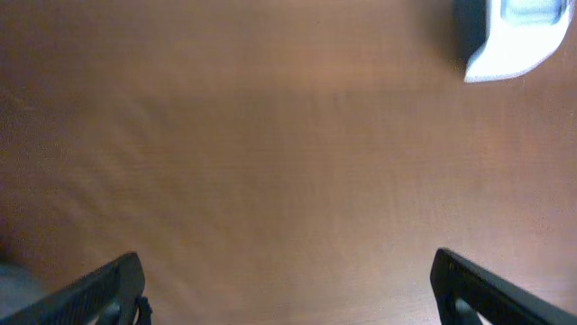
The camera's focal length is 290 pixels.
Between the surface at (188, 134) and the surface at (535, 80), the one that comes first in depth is the surface at (188, 134).
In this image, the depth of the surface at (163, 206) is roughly 11.5 in.
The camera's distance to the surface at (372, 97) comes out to 13.0 in.
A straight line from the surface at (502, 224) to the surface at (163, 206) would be 14.4 in long.
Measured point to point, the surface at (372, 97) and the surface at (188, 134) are 8.1 in apart.
